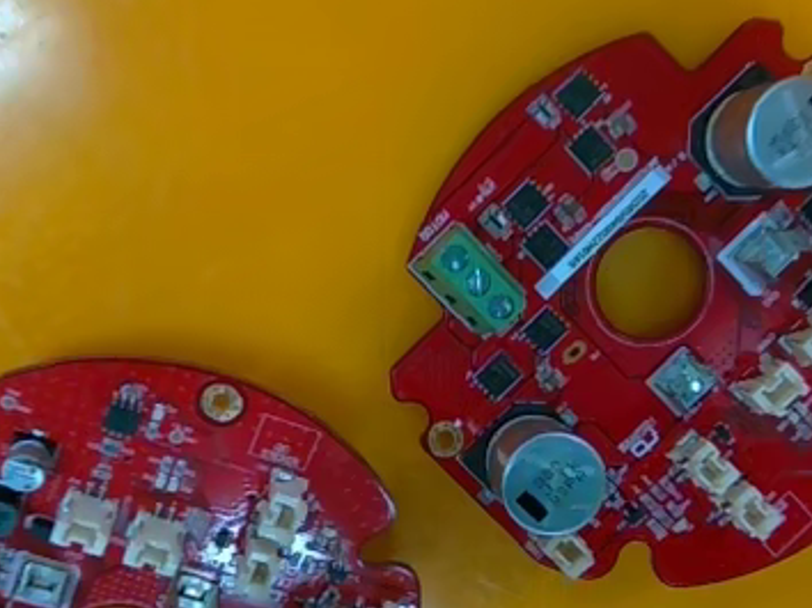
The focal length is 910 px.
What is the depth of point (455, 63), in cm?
14.4
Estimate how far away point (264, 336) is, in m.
0.15
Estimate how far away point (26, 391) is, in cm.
13.3
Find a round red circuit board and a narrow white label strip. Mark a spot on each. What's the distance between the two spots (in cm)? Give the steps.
Round red circuit board: at (778, 402), depth ≈ 14.4 cm
Narrow white label strip: at (636, 193), depth ≈ 14.7 cm
Gap across the image ≈ 4.1 cm
Depth gap = 14.7 - 14.4 = 0.3 cm
Distance = √(gap across the image² + depth gap²) = √(4.1² + 0.3²) = 4.1 cm
